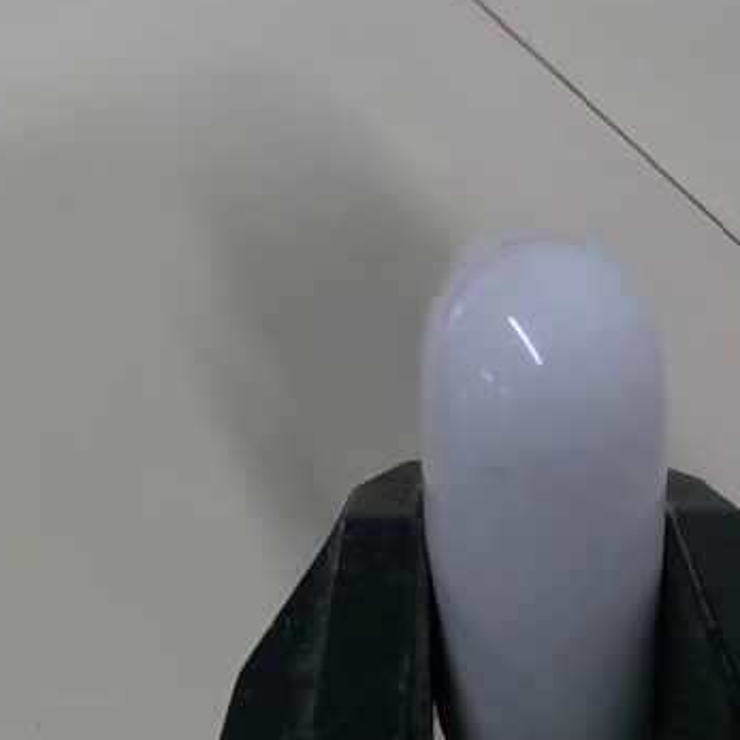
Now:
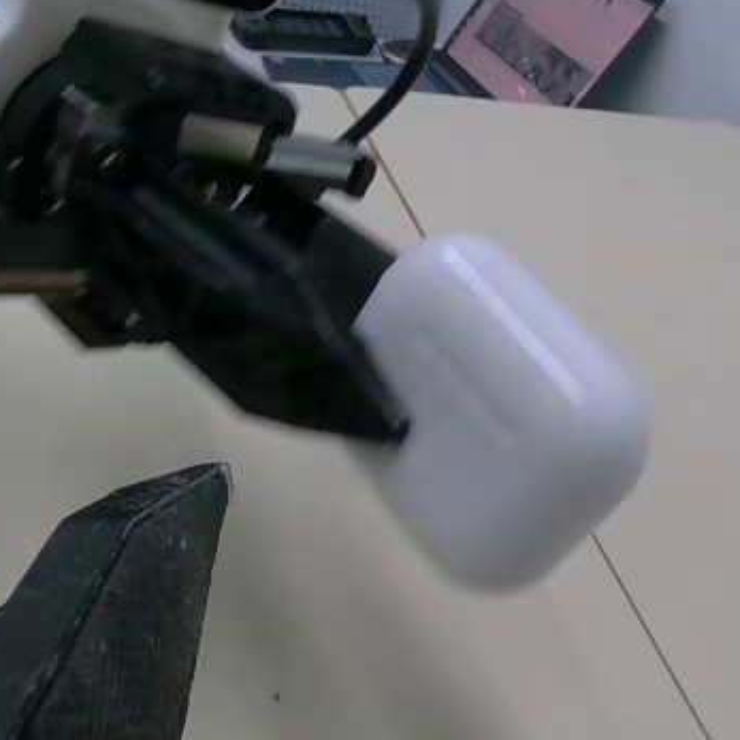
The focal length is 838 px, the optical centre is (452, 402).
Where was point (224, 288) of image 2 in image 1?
moved
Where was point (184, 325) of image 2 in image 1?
moved
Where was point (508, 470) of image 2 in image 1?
moved
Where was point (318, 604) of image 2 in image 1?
hidden
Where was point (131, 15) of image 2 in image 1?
out of view
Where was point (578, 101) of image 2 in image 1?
out of view
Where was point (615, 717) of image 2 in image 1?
out of view
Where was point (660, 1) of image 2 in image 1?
out of view
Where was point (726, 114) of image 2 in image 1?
out of view
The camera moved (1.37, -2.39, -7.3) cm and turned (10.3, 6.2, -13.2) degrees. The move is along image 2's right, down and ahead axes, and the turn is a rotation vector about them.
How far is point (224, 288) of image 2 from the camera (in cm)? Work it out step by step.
In image 1: it moved, so can't triangulate
Depth ≈ 12.4 cm
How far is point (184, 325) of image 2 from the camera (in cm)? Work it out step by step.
In image 1: it moved, so can't triangulate
Depth ≈ 12.9 cm
